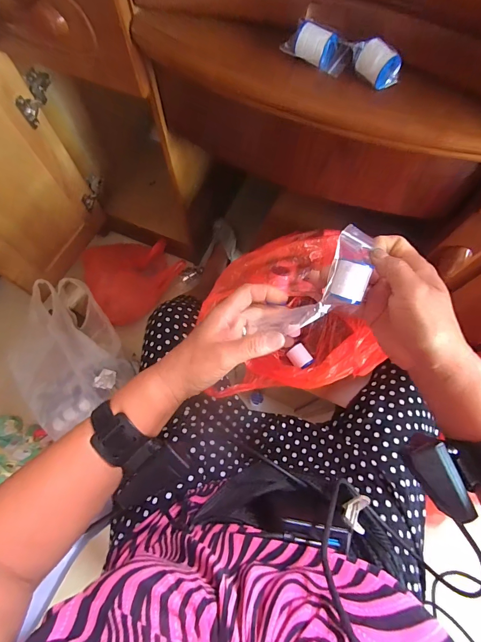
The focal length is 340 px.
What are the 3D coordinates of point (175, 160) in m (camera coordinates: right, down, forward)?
(-0.129, -0.320, 0.673)

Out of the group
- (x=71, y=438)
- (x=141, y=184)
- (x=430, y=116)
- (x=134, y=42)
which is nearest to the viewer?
(x=71, y=438)

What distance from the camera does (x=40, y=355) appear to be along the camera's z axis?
30.91 inches

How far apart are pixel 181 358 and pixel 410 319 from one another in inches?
7.97

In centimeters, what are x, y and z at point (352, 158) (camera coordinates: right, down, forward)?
(14.6, -21.2, 44.3)

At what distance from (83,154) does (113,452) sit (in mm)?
923

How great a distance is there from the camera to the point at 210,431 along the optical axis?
1.588ft

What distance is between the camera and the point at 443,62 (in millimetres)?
328

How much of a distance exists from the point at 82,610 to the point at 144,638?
0.046 m

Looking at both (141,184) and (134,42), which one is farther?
(141,184)

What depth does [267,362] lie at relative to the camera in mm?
530

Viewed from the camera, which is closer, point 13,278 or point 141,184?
point 13,278

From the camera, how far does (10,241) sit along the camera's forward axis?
0.814m

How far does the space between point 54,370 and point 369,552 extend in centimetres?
72.2

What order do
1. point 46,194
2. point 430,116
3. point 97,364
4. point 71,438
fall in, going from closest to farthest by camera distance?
point 71,438 → point 430,116 → point 97,364 → point 46,194

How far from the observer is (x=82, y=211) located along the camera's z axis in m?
0.965

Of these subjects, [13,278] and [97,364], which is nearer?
[97,364]

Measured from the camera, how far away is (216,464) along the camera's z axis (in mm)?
455

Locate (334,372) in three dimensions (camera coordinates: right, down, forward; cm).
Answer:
(13.3, 7.2, 47.8)

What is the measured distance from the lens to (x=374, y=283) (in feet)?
1.101

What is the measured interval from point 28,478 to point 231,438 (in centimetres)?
27.1

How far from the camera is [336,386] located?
1.806 feet

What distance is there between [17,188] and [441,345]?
893mm
